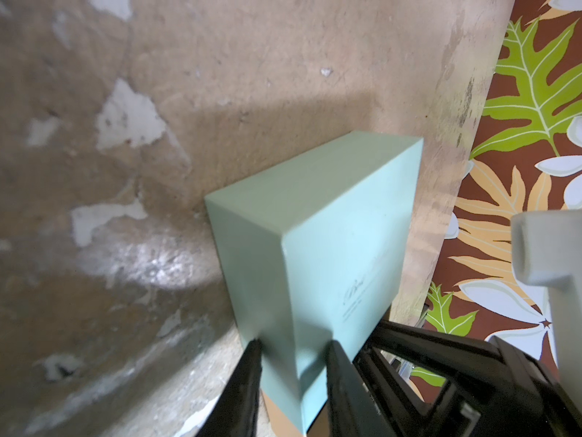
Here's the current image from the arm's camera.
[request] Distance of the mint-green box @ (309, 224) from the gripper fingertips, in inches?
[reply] Distance is 2.3in.
